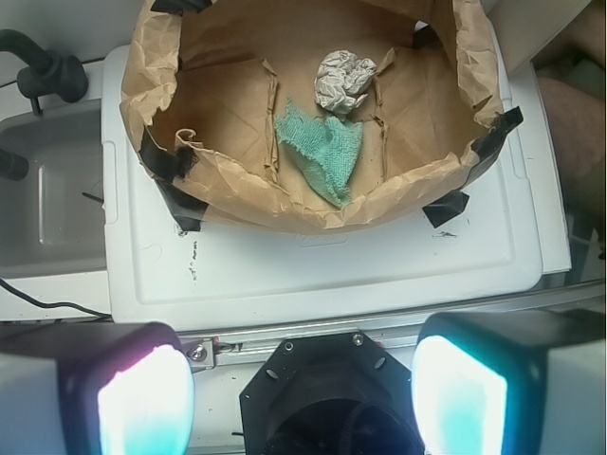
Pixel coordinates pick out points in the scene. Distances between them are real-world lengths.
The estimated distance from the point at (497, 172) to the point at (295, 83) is nine inches.
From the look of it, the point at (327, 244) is twelve inches from the camera.
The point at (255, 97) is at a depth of eleven inches.
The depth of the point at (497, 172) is twelve inches.
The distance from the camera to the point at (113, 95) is thirteen inches.
